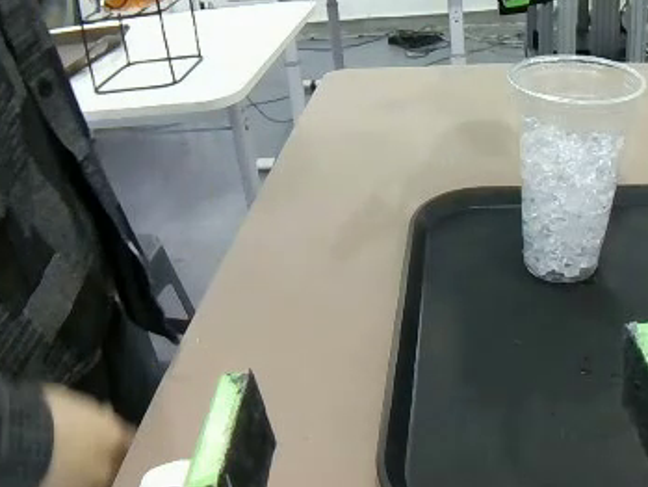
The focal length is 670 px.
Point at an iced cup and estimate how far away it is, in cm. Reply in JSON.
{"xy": [580, 127], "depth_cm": 40.7}
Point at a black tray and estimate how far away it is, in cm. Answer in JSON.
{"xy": [511, 447], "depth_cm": 34.4}
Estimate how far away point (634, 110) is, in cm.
41.0
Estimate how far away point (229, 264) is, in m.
0.52
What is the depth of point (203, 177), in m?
2.53
